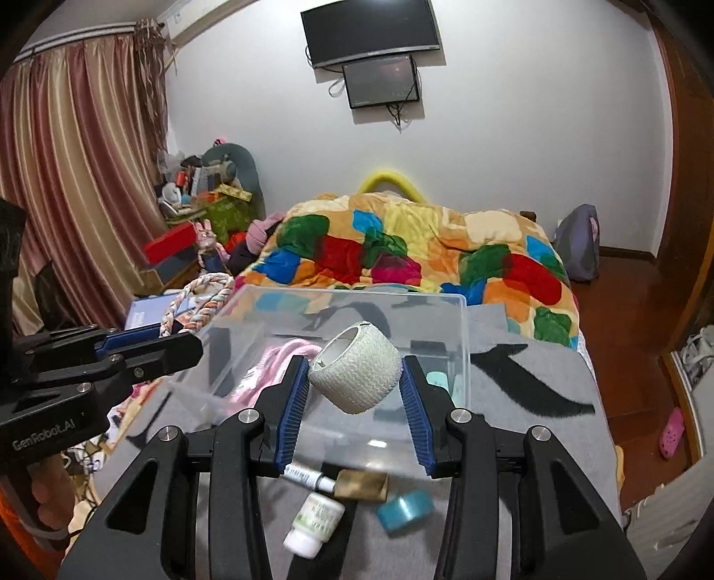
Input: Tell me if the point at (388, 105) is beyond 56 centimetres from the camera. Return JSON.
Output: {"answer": true}
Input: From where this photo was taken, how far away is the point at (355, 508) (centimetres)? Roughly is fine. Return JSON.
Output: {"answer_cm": 17}
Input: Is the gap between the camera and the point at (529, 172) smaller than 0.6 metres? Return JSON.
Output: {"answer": false}
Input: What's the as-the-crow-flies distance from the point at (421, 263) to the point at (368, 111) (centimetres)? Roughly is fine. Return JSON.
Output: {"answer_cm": 115}
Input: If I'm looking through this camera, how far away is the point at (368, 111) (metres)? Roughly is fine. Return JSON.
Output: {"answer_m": 1.35}
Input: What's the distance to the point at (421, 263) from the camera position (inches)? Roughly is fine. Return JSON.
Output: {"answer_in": 30}
